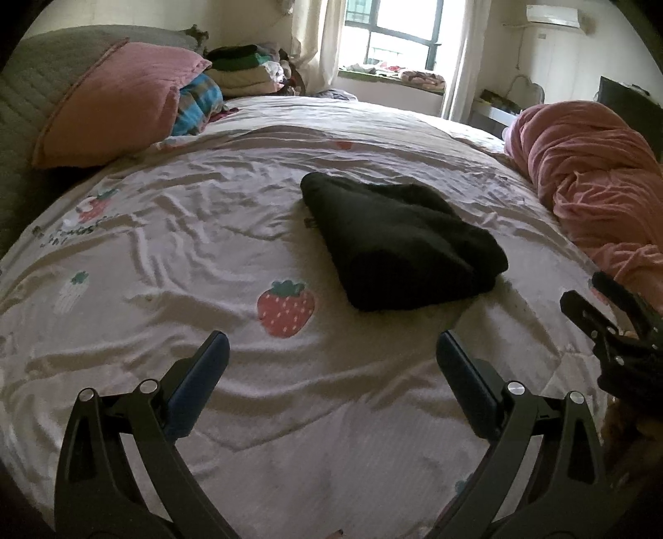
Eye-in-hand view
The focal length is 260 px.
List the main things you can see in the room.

Bed, pillow, folded clothes, pink bedding, window, curtains, air conditioner, robot grippers

Is the black garment @ 397,240 nearer to the camera than the striped blue cloth @ 197,103, or the other way round?

The black garment

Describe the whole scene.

A bed with a pale, wrinkled sheet printed with strawberries fills most of the view, with a folded black cloth in the middle. A pink pillow and a stack of folded clothes are at the left, and a heap of pink bedding is at the right. Behind the bed are a bright window with pale curtains and a wall-mounted air conditioner, while black gripper jaws reach in from the bottom of the photo.

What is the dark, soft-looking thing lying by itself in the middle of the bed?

It is a folded piece of black cloth, probably a garment.

